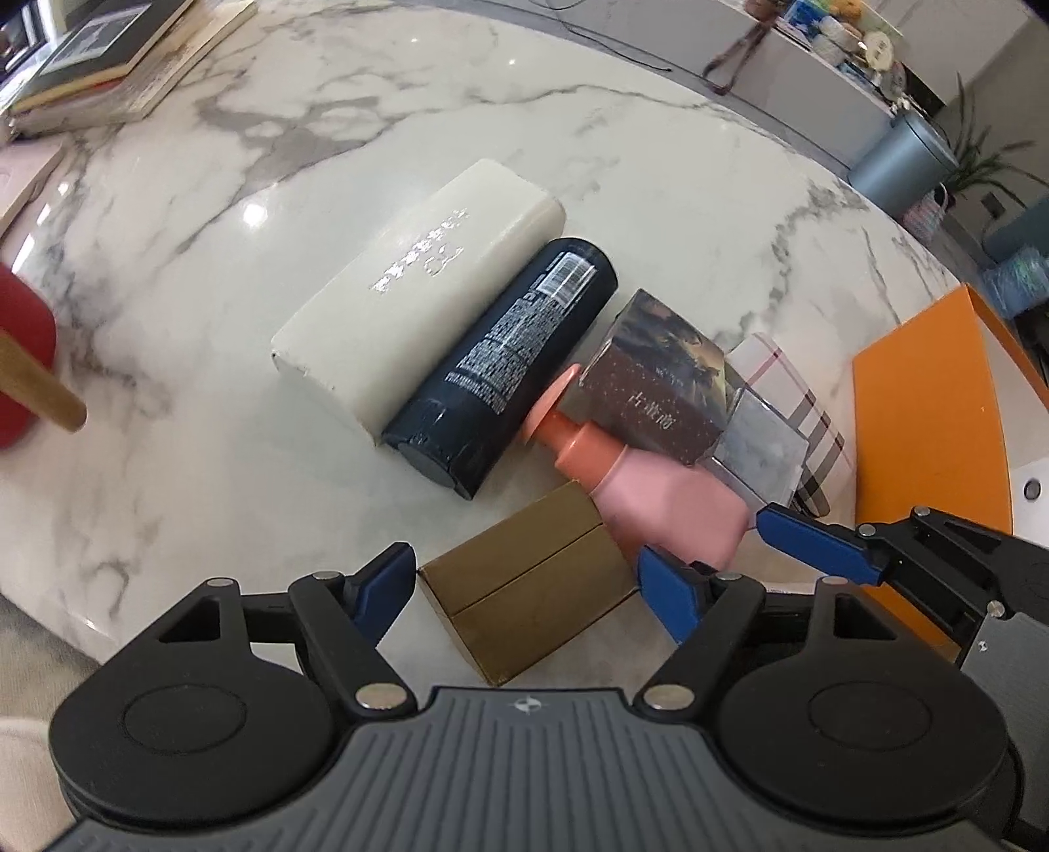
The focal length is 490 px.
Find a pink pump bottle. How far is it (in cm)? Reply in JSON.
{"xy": [650, 498], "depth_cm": 17.9}
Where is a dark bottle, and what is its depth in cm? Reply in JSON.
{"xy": [464, 415], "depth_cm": 18.3}
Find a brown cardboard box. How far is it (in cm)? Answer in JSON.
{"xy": [537, 578], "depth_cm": 13.0}
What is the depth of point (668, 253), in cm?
28.4
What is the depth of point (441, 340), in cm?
19.8
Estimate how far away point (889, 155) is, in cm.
107.8
